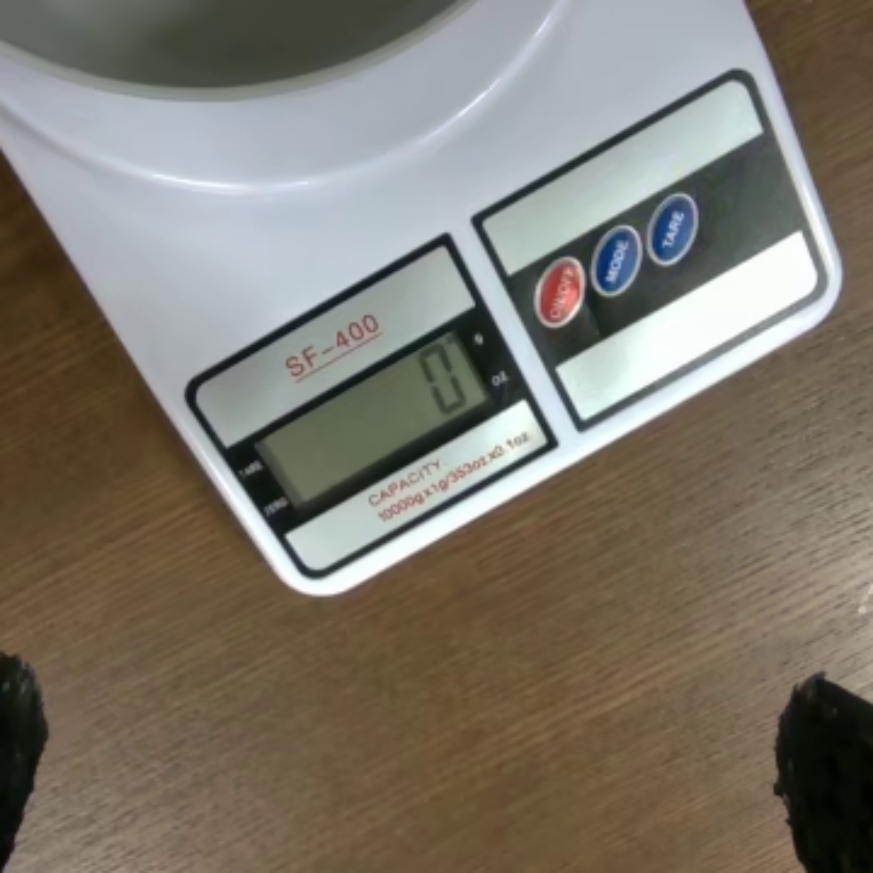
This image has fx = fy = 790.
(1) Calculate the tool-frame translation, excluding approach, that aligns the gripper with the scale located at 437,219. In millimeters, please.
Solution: right 3 / up 40
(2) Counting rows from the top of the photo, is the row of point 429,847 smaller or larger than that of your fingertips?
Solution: larger
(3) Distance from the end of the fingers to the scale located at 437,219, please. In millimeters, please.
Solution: 111
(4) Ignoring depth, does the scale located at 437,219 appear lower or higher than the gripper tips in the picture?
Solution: higher
